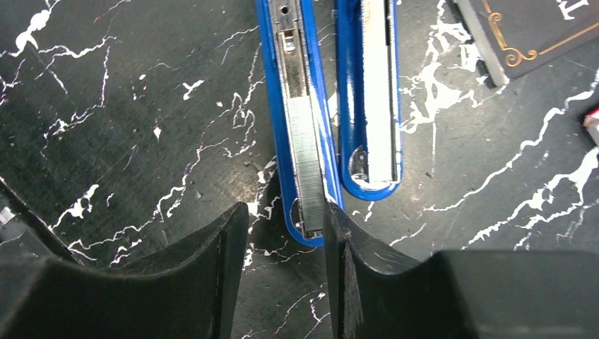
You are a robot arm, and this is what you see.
Determine how far the end effector tips are from the dark book. (in cm) Digits only. Answer: 16.8
